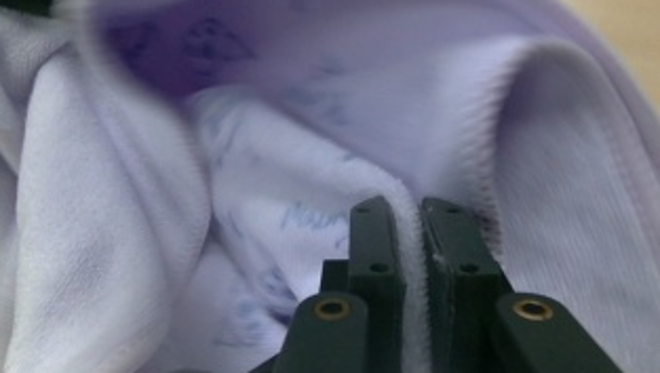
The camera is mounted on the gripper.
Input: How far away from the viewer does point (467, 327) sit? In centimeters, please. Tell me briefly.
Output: In camera coordinates, point (467, 327) has a depth of 7.8 cm.
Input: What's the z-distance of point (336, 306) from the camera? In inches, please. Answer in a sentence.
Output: The estimated depth of point (336, 306) from the camera is 2.9 in.
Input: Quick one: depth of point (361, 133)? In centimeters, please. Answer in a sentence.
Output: The estimated depth of point (361, 133) from the camera is 17.6 cm.
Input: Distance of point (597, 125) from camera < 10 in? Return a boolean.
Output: True
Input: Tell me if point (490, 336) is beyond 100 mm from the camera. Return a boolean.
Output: False
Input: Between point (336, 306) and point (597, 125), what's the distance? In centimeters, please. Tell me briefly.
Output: From point (336, 306) to point (597, 125) it is 13.1 cm.
